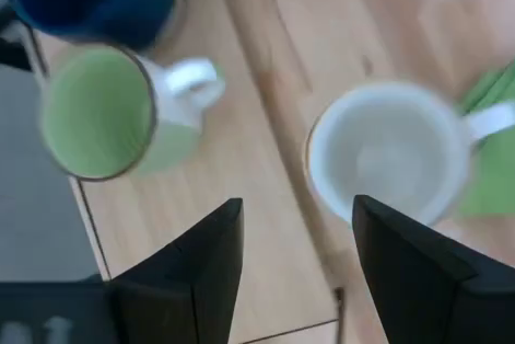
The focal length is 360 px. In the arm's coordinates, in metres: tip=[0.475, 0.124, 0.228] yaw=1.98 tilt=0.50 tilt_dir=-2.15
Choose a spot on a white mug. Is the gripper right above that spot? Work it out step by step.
White mug: pixel (389, 141)
Spot straight below the gripper: (333, 192)
Gap right in the picture ~ 0.033 m
Gap up in the picture ~ 0.030 m
Picture right, in the arm's axes = (cos(yaw), sin(yaw)) = (cos(1.98), sin(1.98)) = (-0.398, 0.917)
Picture up, in the arm's axes = (-sin(yaw), cos(yaw)) = (-0.917, -0.398)
Move = gap right * picture right + gap up * picture up = 0.033 * (-0.398, 0.917) + 0.030 * (-0.917, -0.398) = (-0.041, 0.018) m
New position = tip + move = (0.475, 0.124) + (-0.041, 0.018) = (0.434, 0.142) m
Distance to move = sqrt((-0.041)**2 + 0.018**2) = 0.045 m
Lined up (within 0.02 m)? 0.045 >= 0.02, so no
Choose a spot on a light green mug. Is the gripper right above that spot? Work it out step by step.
Light green mug: pixel (125, 106)
Spot straight below the gripper: (333, 192)
Gap right in the picture ~ -0.141 m
Gap up in the picture ~ 0.059 m
Picture right, in the arm's axes = (cos(yaw), sin(yaw)) = (cos(1.98), sin(1.98)) = (-0.398, 0.917)
Picture up, in the arm's axes = (-sin(yaw), cos(yaw)) = (-0.917, -0.398)
Move = gap right * picture right + gap up * picture up = -0.141 * (-0.398, 0.917) + 0.059 * (-0.917, -0.398) = (0.002, -0.153) m
New position = tip + move = (0.475, 0.124) + (0.002, -0.153) = (0.477, -0.029) m
Distance to move = sqrt(0.002**2 + (-0.153)**2) = 0.153 m
Lined up (within 0.02 m)? 0.153 >= 0.02, so no
